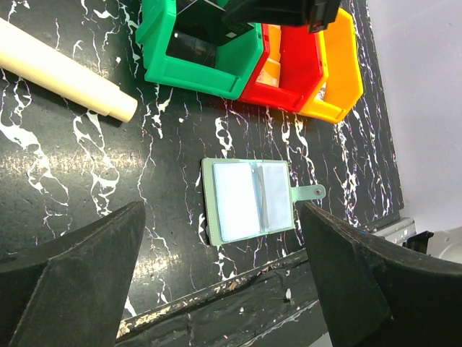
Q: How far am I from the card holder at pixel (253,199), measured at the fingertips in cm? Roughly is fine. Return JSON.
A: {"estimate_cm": 23}
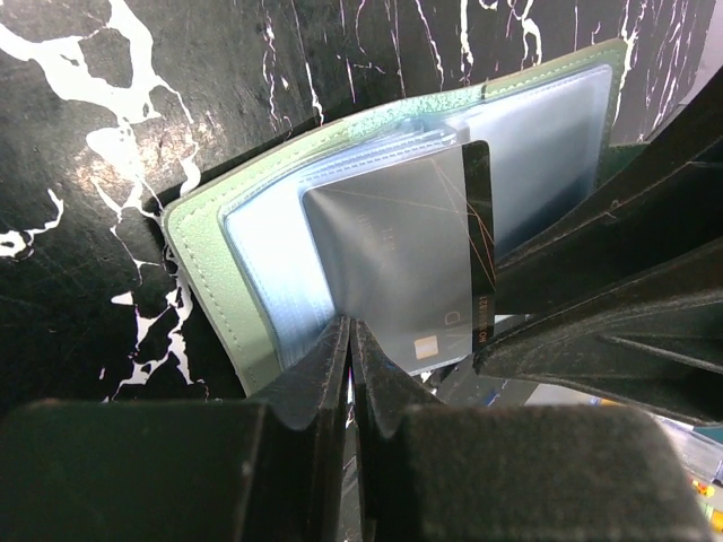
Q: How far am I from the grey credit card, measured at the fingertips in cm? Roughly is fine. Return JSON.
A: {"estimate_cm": 3}
